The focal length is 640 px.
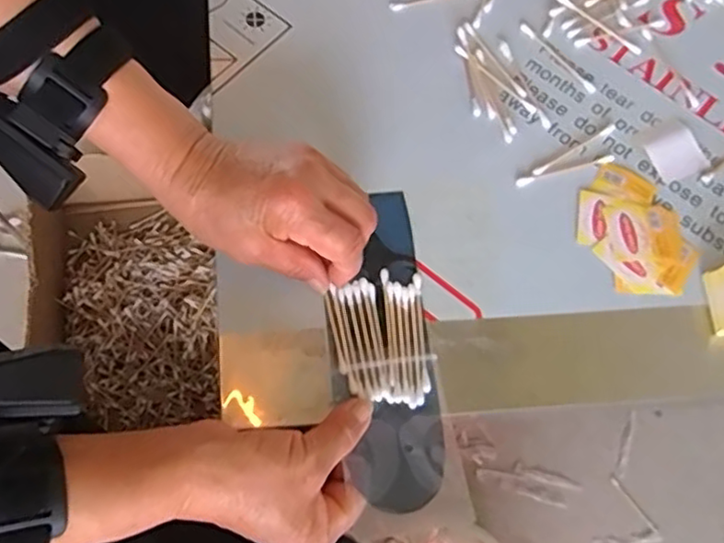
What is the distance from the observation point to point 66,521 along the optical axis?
0.861 ft

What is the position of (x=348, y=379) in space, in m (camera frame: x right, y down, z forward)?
(-0.009, 0.063, 0.372)

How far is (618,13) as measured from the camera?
49.7 centimetres

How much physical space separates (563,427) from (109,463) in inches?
26.54

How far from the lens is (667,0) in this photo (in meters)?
0.514

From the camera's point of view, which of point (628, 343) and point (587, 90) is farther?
point (587, 90)

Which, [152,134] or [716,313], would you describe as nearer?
[152,134]

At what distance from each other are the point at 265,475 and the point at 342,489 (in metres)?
0.065

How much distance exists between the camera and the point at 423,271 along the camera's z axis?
1.336 feet

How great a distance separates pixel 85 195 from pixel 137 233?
0.083 metres

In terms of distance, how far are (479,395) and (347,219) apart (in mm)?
129

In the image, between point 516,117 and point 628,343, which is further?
point 516,117

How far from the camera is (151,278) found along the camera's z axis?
802mm

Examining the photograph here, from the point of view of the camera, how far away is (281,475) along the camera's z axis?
11.90 inches

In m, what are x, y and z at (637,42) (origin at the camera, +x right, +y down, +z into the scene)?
(0.203, -0.169, 0.494)

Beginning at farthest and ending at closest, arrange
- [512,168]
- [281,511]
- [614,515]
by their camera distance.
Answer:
[614,515] > [512,168] > [281,511]

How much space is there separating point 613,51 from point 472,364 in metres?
0.270

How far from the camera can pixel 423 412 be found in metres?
0.373

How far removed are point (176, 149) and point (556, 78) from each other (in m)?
0.284

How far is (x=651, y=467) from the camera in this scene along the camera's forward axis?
0.839m

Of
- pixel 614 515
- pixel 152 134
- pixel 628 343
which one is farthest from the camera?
pixel 614 515

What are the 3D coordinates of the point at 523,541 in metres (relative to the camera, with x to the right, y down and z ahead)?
(0.196, 0.330, 0.795)

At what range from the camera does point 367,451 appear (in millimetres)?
359
